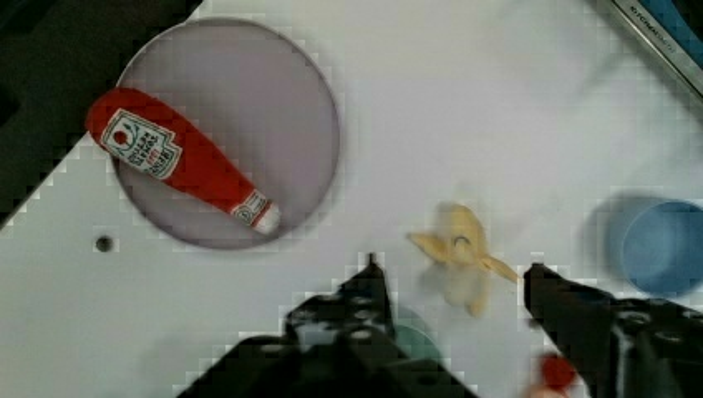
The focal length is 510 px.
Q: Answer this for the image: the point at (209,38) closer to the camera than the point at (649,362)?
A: no
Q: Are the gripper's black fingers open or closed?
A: The gripper is open, with a gap between its fingers.
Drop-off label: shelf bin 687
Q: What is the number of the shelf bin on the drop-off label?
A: Bin 687
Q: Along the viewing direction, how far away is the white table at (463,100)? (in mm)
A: I'd estimate 577 mm.
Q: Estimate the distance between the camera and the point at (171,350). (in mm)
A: Roughly 564 mm from the viewpoint.
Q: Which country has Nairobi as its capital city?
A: Kenya
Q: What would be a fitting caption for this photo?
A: A robot gripper hovers over a white table set with a plate, a ketchup bottle toy, a peeled toy banana and a blue cup.
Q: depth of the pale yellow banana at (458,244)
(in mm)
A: Depth: 572 mm.
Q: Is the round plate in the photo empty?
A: No, a red bottle-shaped object is lying on it.
